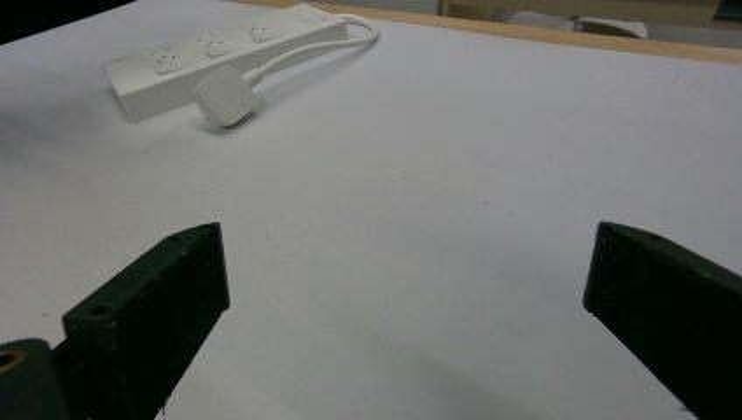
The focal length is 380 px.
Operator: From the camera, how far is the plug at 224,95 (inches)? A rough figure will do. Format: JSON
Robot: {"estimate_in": 11}
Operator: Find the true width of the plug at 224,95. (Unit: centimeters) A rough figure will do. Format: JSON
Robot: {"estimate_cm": 4}
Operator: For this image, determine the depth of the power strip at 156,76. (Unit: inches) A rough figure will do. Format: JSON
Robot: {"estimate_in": 12}
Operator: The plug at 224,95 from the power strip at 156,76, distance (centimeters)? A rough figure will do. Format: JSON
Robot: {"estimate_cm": 8}
